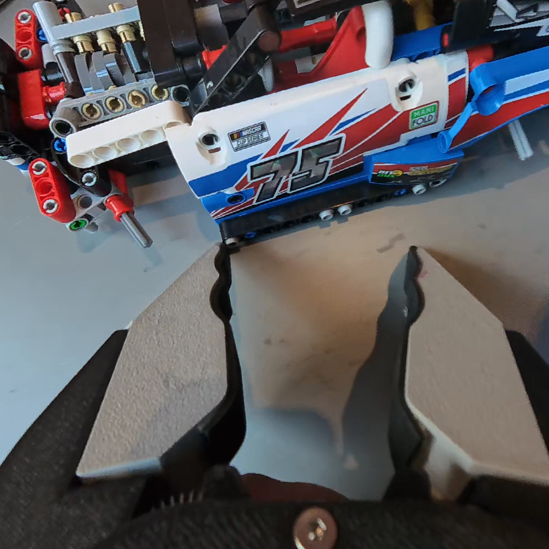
Which is closer to the camera if you compare the spot at pixel (225, 332) and the spot at pixel (503, 296)? Format: JSON
Answer:
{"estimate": "spot at pixel (225, 332)"}
Need the closer of the spot at pixel (146, 178) and the spot at pixel (355, 339) to the camera. Format: JSON
Answer:
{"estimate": "spot at pixel (355, 339)"}
How much is the distance from the spot at pixel (293, 435) to the spot at pixel (146, 178)? Report lengths in centimeters. Format: JSON
Answer:
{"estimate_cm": 12.6}
Tell me the distance from the viewpoint to the spot at pixel (293, 435). Report lengths in centimeters. Format: JSON
Answer:
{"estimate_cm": 14.0}
